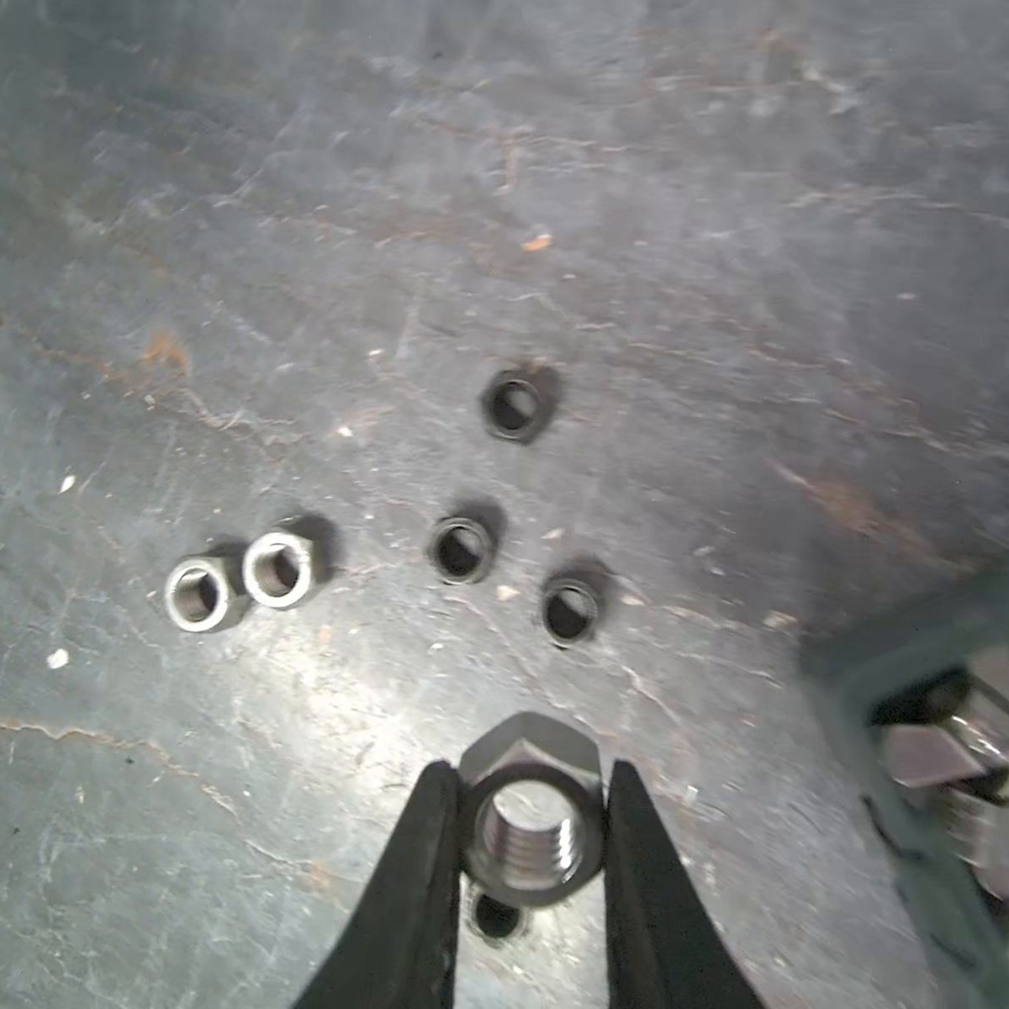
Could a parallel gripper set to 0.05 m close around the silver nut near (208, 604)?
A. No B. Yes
B. Yes
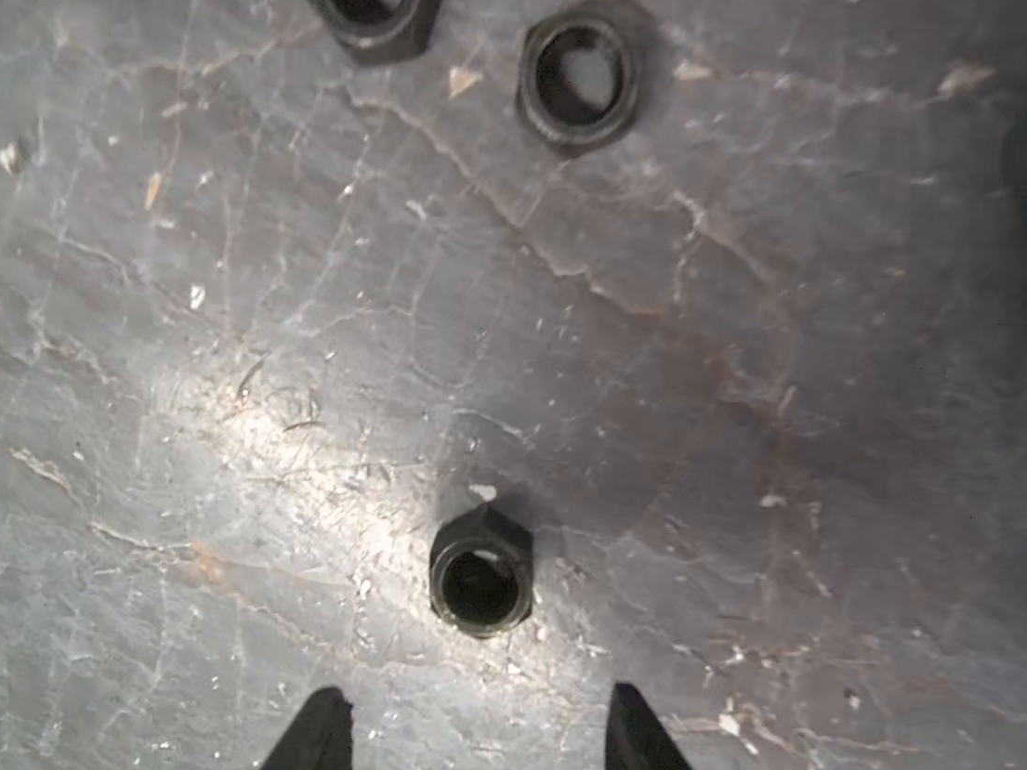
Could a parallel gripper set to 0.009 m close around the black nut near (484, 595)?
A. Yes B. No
B. No
